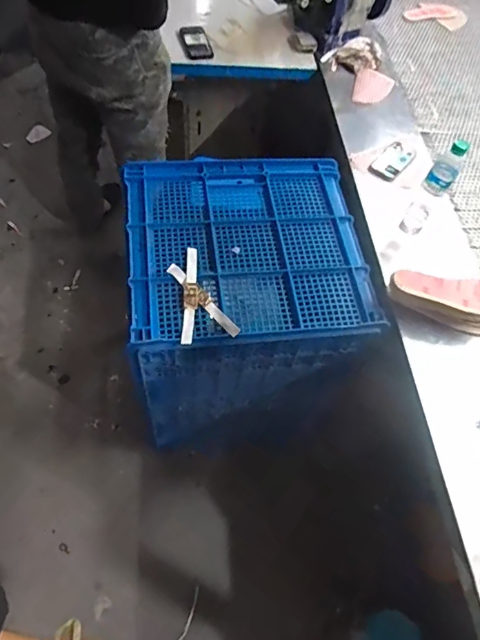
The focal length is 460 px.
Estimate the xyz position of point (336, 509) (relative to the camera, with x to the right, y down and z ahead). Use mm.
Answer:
(292, 574, 1380)

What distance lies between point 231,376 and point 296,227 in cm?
38.6

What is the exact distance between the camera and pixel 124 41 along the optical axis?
1179mm

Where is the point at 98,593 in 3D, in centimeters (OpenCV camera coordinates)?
(-40.8, 79.2, 131.7)

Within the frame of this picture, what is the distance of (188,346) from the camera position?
90.2cm

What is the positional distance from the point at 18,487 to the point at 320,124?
5.762 feet

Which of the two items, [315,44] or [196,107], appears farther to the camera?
[196,107]

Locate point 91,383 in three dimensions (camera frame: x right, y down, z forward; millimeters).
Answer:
(-535, 230, 1639)

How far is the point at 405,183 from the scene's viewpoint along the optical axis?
122.2 centimetres

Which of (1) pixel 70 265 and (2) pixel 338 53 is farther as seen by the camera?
(1) pixel 70 265

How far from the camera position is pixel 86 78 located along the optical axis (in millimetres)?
1332

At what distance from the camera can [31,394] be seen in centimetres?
160.5

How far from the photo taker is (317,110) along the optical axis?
1.840 metres

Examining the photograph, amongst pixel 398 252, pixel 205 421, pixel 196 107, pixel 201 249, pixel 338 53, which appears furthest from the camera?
pixel 196 107

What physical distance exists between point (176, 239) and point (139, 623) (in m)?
1.086

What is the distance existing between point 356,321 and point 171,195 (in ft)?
1.726

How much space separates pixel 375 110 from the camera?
4.601 feet

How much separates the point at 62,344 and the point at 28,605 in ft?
2.763

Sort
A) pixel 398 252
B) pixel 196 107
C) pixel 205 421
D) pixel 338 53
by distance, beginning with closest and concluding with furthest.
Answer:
pixel 398 252
pixel 205 421
pixel 338 53
pixel 196 107

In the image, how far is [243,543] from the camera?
4.482ft

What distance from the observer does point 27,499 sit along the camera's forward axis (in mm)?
1442

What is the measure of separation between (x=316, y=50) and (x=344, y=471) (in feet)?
4.417

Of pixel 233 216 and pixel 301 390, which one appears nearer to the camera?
pixel 233 216
